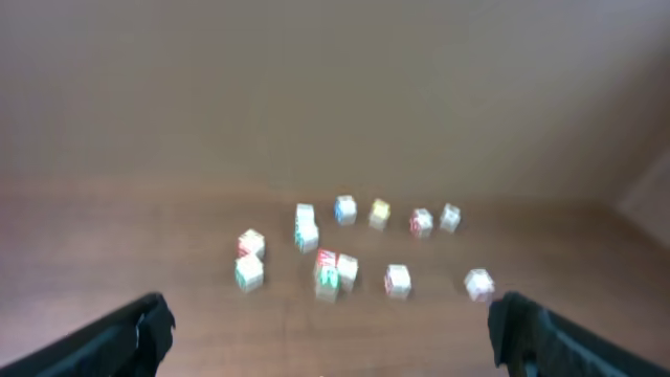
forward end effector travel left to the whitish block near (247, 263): 32 centimetres
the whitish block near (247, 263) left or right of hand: left
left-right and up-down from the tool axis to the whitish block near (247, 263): left: 13 centimetres, then down: 24 centimetres
